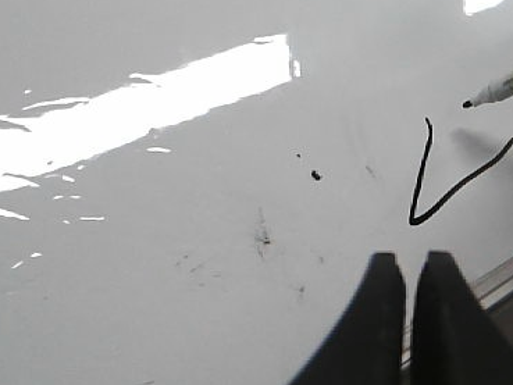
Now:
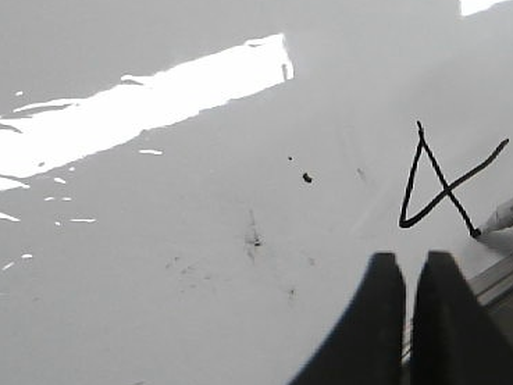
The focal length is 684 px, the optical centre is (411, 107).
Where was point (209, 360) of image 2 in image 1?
[219, 359]
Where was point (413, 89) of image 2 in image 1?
[421, 86]
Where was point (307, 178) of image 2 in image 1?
[316, 176]
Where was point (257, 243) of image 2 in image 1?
[267, 241]
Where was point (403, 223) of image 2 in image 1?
[413, 220]
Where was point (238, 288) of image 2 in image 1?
[248, 286]
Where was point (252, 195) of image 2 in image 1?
[261, 193]
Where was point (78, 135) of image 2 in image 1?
[87, 133]
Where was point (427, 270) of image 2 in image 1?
on the gripper
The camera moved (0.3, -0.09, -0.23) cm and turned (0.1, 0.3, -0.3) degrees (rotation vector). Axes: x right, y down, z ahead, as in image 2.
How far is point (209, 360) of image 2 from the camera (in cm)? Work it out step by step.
Match in image 1: (219, 359)
Lens distortion: small
Corrected for the turn = (219, 359) rotated by (-0.1, -0.3, 0.3) degrees = (214, 360)
Disparity in x = 214 - 209 = 5 px, too small to triangulate
Depth by eye ≈ 34.7 cm
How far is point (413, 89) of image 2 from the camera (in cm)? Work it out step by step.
Match in image 1: (421, 86)
Lens distortion: small
Corrected for the turn = (421, 86) rotated by (-0.1, -0.3, 0.3) degrees = (418, 87)
Disparity in x = 418 - 413 = 5 px, too small to triangulate
Depth by eye ≈ 48.9 cm
